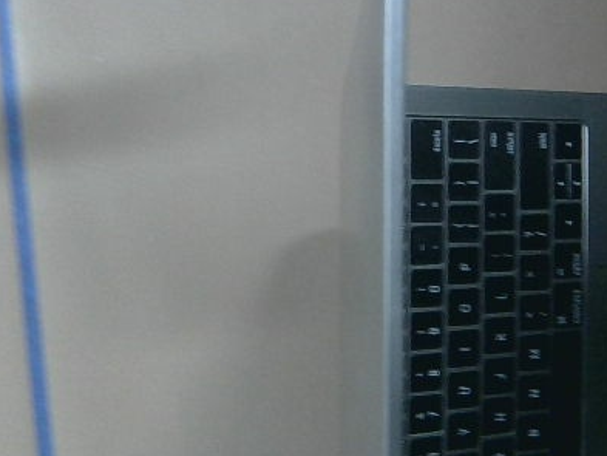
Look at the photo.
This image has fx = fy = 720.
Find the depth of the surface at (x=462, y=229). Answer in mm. 322
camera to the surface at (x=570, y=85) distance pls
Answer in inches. 16.0
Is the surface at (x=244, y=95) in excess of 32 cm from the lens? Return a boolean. true
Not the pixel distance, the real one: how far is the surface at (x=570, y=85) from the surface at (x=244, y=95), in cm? 18.8
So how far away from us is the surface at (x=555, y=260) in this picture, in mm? 329
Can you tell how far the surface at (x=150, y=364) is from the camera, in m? 0.415
